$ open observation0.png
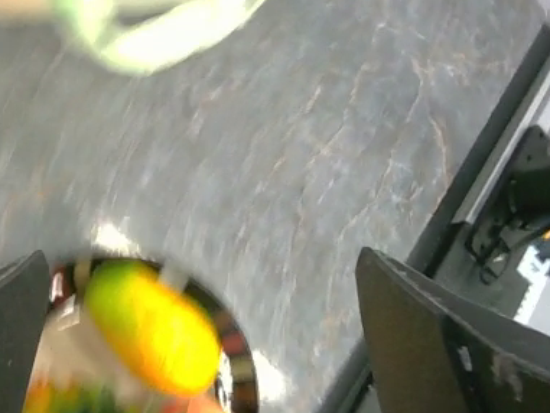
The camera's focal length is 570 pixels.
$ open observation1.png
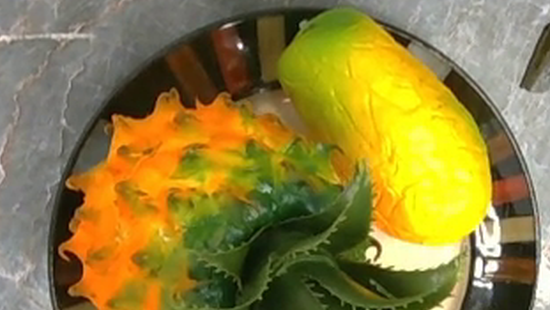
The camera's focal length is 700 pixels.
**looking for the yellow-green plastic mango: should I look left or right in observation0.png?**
Left

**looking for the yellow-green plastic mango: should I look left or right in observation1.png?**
Right

